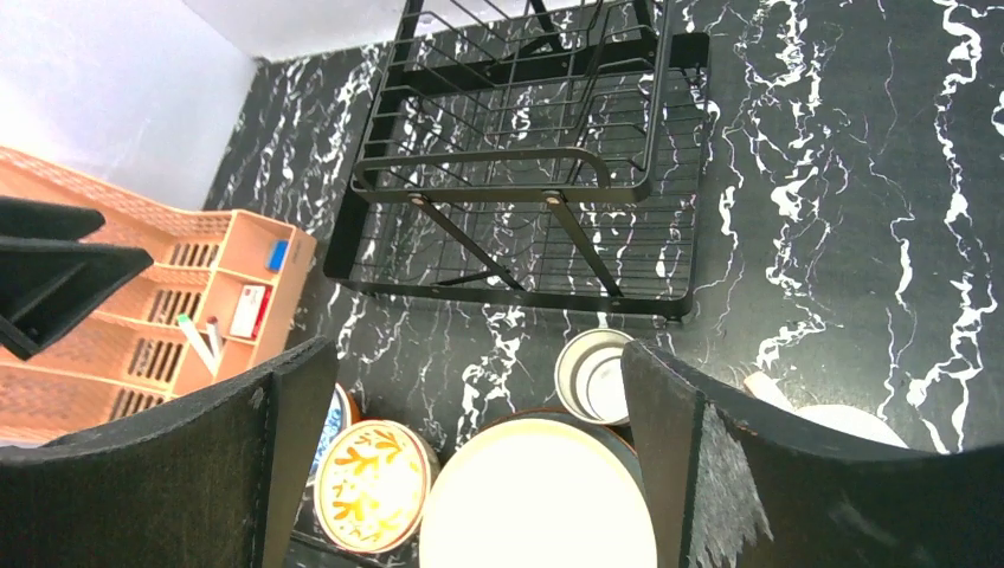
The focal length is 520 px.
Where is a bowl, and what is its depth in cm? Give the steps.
Location: (587, 367)
Endpoints: (590, 422), (594, 329)
Span in the image = √((594 − 590)² + (422 − 329)²) = 93 px
Real span ≈ 7.8 cm
Depth = focal length × real span / span in the image = 520 × 7.8 / 93 = 43.6 cm
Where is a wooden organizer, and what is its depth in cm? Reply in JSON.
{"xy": [123, 366], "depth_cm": 78.5}
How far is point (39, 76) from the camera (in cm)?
68.4
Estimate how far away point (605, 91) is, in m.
0.607
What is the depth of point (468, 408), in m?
0.542
